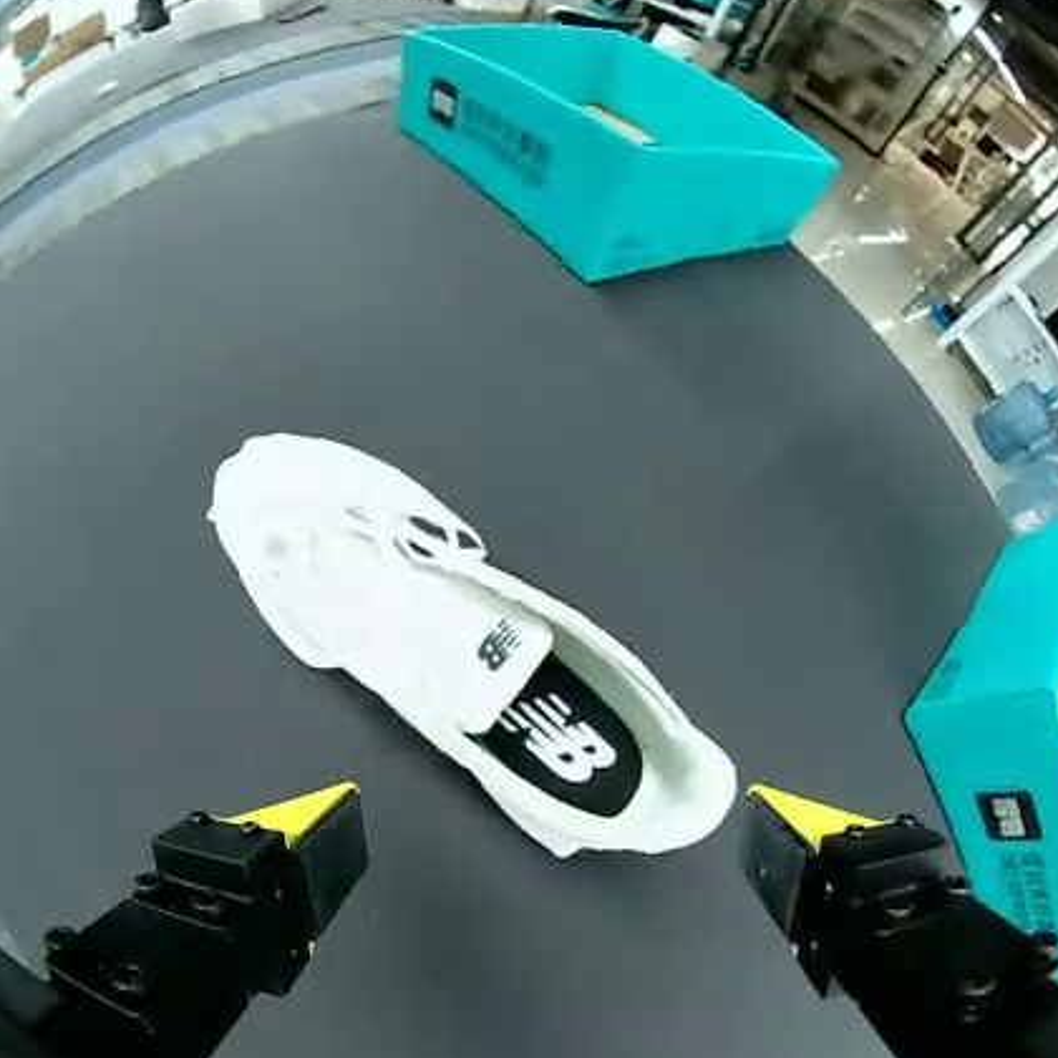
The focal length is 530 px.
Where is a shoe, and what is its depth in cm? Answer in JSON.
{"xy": [366, 575], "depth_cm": 21.0}
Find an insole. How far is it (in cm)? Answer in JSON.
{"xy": [563, 739], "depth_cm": 24.4}
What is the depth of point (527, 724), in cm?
24.3
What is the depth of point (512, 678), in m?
0.194
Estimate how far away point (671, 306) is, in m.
0.392
